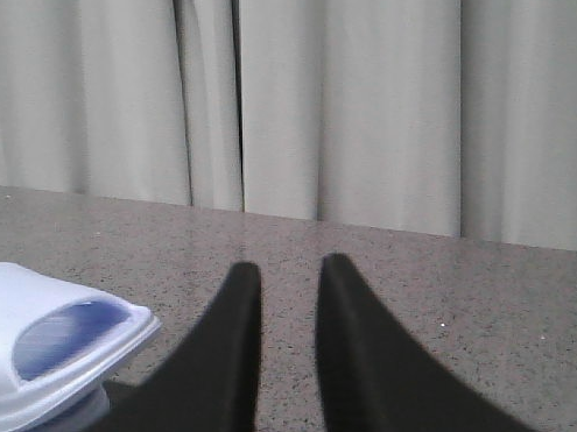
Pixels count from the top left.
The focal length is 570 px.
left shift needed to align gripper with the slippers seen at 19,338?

yes

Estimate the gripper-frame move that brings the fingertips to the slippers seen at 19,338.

left by 5.0 in; down by 4.3 in; forward by 4.9 in

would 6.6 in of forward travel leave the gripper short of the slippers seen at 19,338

no

